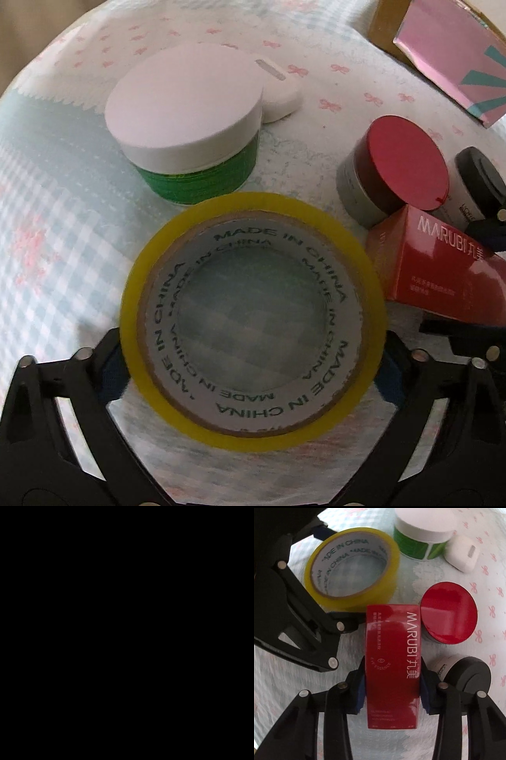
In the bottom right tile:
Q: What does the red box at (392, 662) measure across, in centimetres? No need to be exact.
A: 4 centimetres.
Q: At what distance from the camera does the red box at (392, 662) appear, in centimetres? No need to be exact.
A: 9 centimetres.
